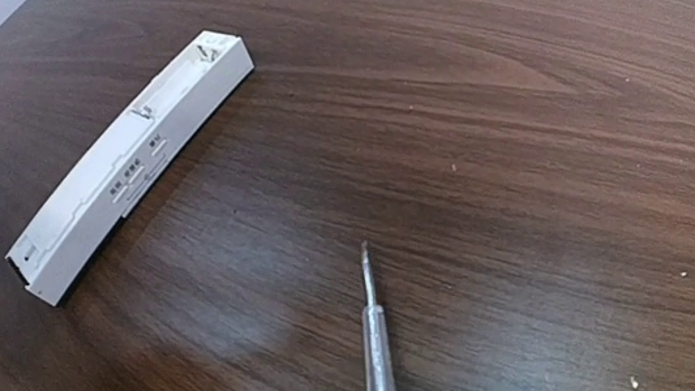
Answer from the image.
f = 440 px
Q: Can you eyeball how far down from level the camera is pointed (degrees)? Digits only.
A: 55
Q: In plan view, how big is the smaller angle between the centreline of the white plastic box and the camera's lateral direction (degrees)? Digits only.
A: 58
